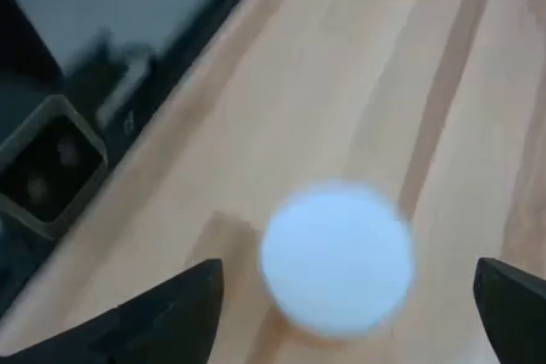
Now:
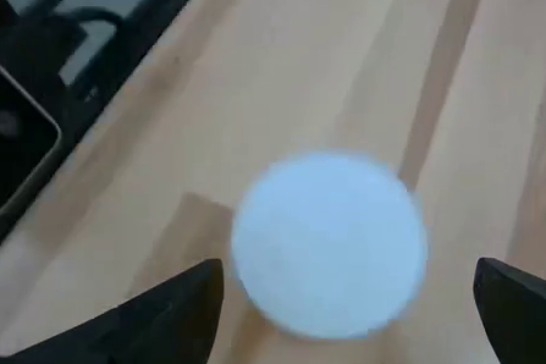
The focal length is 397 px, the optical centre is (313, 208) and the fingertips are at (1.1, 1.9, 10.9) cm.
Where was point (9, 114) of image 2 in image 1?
[68, 145]
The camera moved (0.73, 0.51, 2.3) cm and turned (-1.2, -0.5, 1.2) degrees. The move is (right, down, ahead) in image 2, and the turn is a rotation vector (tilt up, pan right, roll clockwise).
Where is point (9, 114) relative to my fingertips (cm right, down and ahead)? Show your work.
Same point in image 1: (68, 145)
Lens distortion: small
Without the rotation = (68, 145) rotated by (1.2, 0.5, -1.2) degrees = (71, 142)
Shift in x = 71 - 9 = 62 px
Pixels from centre = 71 - 313 = -242 px
Depth = (focal length · move right - pixels from centre · move ahead) / shift = (397 · 0.73 - (-242) · 2.3) / 62 = (289.81 - (-556.6)) / 62 = 846.41 / 62 = 13.7 cm
Right of the camera ≈ -10.7 cm
Down from the camera ≈ -3.3 cm
Offset = (right, down, depth) - fingertips = (-10.7, -3.3, 13.7) - (1.1, 1.9, 10.9) = (-11.8, -5.2, 2.8) cm
Between the fingers? no
